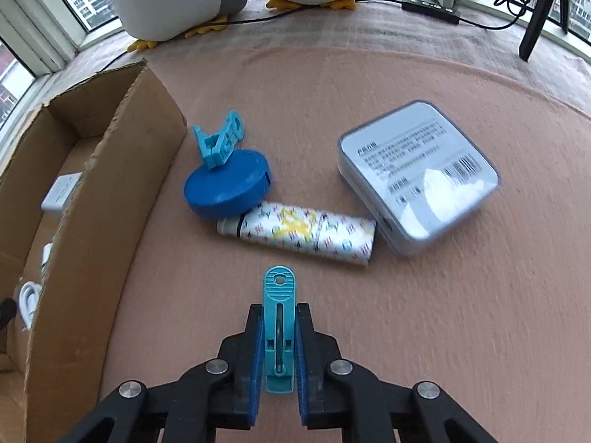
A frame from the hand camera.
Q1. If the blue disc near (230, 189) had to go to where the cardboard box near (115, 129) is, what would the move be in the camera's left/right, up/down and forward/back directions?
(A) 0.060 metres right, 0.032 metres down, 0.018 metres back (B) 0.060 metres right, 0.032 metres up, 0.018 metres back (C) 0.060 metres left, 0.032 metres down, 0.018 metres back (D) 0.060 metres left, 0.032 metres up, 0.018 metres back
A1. (D)

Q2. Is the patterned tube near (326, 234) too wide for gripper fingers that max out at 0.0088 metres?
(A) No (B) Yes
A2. (B)

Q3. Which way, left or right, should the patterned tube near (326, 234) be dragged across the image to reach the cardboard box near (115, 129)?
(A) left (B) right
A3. (A)

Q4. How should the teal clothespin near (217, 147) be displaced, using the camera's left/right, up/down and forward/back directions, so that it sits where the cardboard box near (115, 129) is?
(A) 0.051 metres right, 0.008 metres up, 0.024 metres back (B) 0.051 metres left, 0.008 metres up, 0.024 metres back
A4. (B)

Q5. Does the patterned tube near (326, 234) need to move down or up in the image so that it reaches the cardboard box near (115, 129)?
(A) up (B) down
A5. (A)

